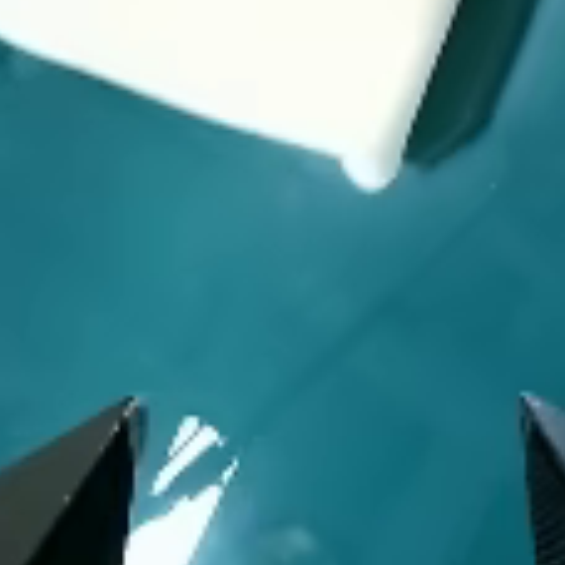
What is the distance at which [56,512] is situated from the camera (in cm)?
12.7

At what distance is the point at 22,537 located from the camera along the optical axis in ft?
0.394

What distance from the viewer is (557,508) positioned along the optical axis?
0.151 metres

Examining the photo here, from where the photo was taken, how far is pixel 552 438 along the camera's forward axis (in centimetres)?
15.3

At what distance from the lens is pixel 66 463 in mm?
141
